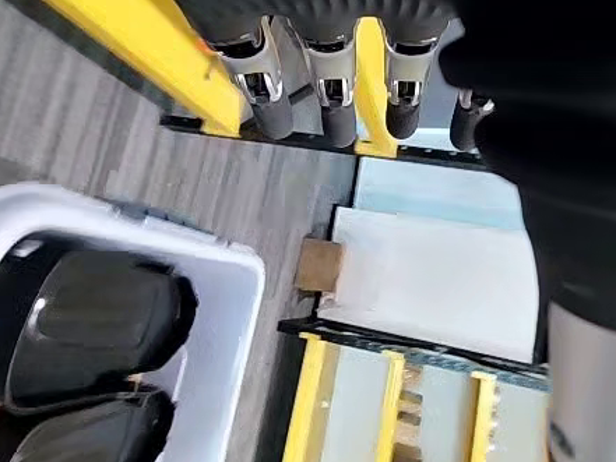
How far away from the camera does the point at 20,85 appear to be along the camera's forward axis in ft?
2.53

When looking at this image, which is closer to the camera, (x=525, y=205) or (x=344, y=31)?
(x=525, y=205)

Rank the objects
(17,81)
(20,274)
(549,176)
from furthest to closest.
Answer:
1. (17,81)
2. (20,274)
3. (549,176)

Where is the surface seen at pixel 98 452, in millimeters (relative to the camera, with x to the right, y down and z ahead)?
(-205, 221, 465)

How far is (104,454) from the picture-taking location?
0.47 m

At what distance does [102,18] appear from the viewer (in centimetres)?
65.1

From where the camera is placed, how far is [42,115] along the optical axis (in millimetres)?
811

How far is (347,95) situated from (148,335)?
439mm

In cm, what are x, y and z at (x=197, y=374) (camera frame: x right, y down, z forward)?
(-14.7, 19.5, 61.6)

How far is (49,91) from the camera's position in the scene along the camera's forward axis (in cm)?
81.9

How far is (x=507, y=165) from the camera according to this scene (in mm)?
62

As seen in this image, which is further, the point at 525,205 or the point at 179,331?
the point at 179,331

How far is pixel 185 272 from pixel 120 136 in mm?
514

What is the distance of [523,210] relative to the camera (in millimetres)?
65

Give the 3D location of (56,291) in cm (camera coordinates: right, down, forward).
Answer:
(-20.1, 4.9, 38.4)

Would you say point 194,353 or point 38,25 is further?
point 38,25

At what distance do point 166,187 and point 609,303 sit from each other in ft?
3.72

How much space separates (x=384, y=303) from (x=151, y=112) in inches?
52.31

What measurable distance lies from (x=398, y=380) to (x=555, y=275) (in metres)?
1.77

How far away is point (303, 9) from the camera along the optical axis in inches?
3.55

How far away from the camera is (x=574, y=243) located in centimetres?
5.6

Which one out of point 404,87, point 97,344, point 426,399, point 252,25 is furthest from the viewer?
point 426,399
